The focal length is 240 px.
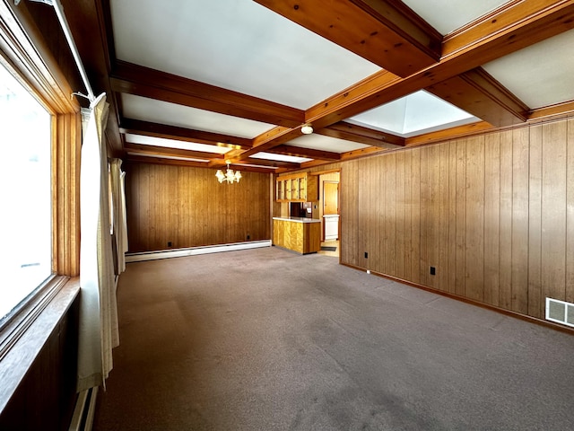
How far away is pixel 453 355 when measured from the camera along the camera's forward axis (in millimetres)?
2098

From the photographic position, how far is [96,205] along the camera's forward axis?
141 centimetres

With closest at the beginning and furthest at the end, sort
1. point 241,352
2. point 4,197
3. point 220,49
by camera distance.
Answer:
point 4,197
point 220,49
point 241,352

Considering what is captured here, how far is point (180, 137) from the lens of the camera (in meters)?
3.39

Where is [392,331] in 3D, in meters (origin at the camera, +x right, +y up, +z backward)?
(1.07, -1.18, -2.47)

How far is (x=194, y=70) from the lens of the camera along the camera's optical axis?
188cm

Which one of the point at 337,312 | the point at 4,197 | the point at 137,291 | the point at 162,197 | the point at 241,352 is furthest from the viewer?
the point at 162,197

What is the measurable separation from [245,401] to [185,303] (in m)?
1.89

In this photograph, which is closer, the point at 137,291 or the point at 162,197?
the point at 137,291

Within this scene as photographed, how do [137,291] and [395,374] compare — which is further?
[137,291]

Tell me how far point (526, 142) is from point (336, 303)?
9.45 ft

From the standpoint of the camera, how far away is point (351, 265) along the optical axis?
493 cm

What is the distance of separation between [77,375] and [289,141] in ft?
11.1

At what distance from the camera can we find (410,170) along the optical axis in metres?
3.89

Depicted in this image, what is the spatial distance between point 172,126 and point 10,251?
248cm

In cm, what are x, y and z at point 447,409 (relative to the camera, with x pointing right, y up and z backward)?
(102, -124, -154)

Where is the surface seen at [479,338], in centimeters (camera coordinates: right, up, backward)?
(187, -120, -236)

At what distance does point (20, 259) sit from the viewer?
1.31 meters

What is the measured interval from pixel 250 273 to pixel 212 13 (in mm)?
3835

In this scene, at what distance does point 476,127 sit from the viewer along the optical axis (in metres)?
3.01

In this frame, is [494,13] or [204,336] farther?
[204,336]

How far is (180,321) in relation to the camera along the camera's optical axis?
2.68 meters

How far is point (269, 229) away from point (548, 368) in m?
6.18
